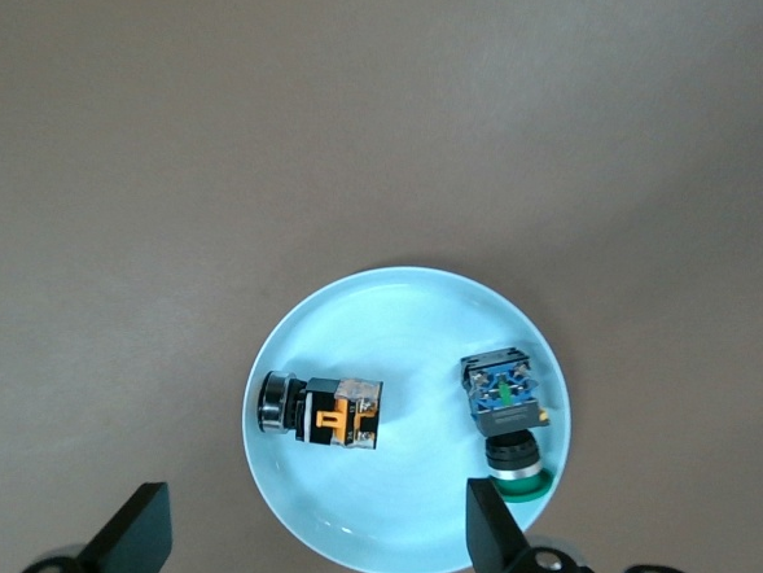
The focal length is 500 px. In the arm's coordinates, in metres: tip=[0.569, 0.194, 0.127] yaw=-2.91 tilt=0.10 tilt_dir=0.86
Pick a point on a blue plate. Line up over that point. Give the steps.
Blue plate: at (324, 504)
Where the gripper would land: (350, 385)
Error right in the image ≈ -0.020 m
Error up in the image ≈ -0.085 m
Image right, in the arm's axes = (cos(yaw), sin(yaw)) = (cos(-2.91), sin(-2.91)) = (-0.973, -0.230)
Image up, in the arm's axes = (-sin(yaw), cos(yaw)) = (0.230, -0.973)
Move = error right × image right + error up × image up = -0.020 × (-0.973, -0.230) + (-0.085) × (0.230, -0.973) = (0.000, 0.087) m
New position = tip + move = (0.569, 0.194) + (0.000, 0.087) = (0.569, 0.281) m
Length of the move = √(0.000² + 0.087²) = 0.087 m
Lined up before the move (within 0.02 m)? 0.087 ≥ 0.02, so no
